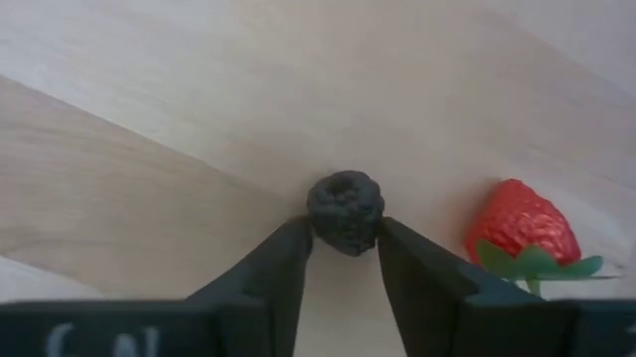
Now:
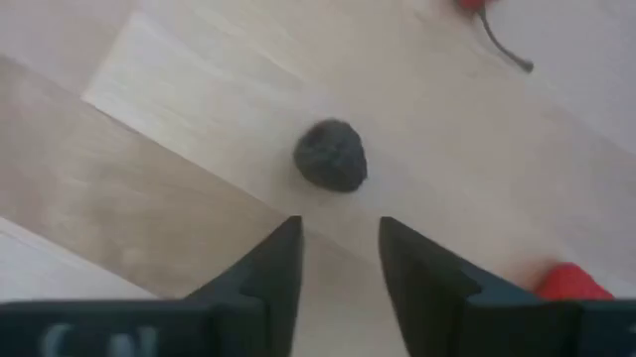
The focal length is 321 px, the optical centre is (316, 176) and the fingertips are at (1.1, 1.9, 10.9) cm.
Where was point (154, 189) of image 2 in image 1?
out of view
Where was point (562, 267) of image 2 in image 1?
[504, 185]
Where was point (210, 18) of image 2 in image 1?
out of view
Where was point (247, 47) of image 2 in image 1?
out of view
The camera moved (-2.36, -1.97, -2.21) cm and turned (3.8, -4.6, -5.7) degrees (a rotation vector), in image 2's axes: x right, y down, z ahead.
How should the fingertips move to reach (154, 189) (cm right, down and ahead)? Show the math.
In image 1: out of view, so can't triangulate
Estimated depth ~ 11.2 cm
Right of the camera = (x - centre x) * depth / focal length = (154 - 316) * 11.2 / 321 = -5.7 cm
Down from the camera = (y - centre y) * depth / focal length = (189 - 176) * 11.2 / 321 = 0.5 cm
From the fingertips = (right, down, depth) - fingertips = (-5.7, 0.5, 11.2) - (1.1, 1.9, 10.9) = (-6.8, -1.4, 0.3) cm
Between the fingers? no
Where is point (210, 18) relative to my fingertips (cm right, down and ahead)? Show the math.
In image 1: out of view, so can't triangulate
Estimated depth ~ 11.4 cm
Right of the camera = (x - centre x) * depth / focal length = (210 - 316) * 11.4 / 321 = -3.8 cm
Down from the camera = (y - centre y) * depth / focal length = (18 - 176) * 11.4 / 321 = -5.6 cm
From the fingertips = (right, down, depth) - fingertips = (-3.8, -5.6, 11.4) - (1.1, 1.9, 10.9) = (-4.9, -7.5, 0.5) cm
Between the fingers? no
